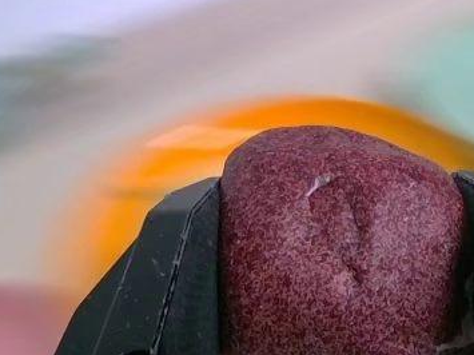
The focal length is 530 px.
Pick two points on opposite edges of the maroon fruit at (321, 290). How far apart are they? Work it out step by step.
Real size ~ 3.9 cm
Endpoints: (222, 289), (463, 292)
Size in the image = sqrt((463 - 222)**2 + (292 - 289)**2) = 241 px
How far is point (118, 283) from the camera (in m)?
0.068
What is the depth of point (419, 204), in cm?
8.7
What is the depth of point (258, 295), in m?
0.081
